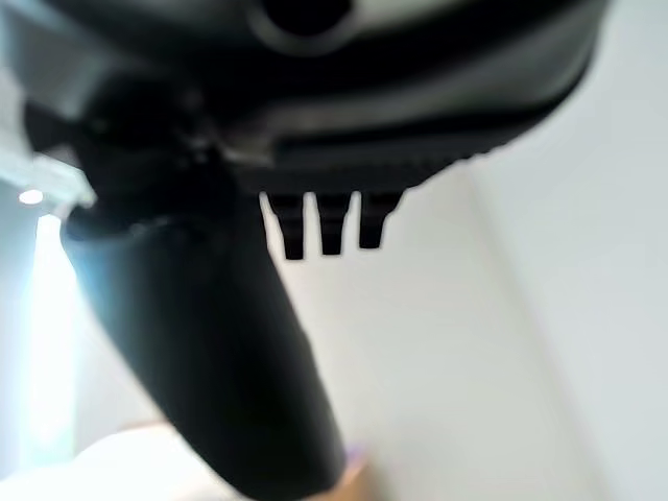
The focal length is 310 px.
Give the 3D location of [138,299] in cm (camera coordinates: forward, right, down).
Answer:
(6.1, -3.7, 0.7)

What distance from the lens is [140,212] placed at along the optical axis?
0.06m

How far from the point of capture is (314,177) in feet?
0.22

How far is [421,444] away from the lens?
80.5 centimetres

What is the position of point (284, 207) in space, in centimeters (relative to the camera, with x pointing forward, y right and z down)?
(11.4, -1.8, -2.0)

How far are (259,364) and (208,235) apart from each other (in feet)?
0.10

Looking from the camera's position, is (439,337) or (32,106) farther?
(439,337)

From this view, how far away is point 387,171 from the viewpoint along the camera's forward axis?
0.07 meters

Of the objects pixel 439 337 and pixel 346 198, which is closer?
pixel 346 198

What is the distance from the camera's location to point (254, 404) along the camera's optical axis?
7.1cm

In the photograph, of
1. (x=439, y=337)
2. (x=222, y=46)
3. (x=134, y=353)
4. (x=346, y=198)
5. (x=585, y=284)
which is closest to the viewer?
(x=222, y=46)

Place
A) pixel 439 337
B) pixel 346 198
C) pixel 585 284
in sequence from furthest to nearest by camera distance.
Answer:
pixel 439 337, pixel 585 284, pixel 346 198

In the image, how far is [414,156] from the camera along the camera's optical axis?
0.06 m

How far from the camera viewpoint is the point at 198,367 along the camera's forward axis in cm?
6.6

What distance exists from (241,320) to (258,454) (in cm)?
3.7

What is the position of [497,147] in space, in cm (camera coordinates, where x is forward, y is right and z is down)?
(6.0, 3.1, -2.2)

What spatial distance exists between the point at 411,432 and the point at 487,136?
2.959ft

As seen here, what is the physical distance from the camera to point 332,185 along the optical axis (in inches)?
2.81

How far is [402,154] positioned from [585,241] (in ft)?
2.29

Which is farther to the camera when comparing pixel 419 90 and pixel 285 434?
pixel 285 434

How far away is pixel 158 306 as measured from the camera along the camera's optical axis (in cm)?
6.1

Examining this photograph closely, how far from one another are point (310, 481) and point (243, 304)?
0.06 metres
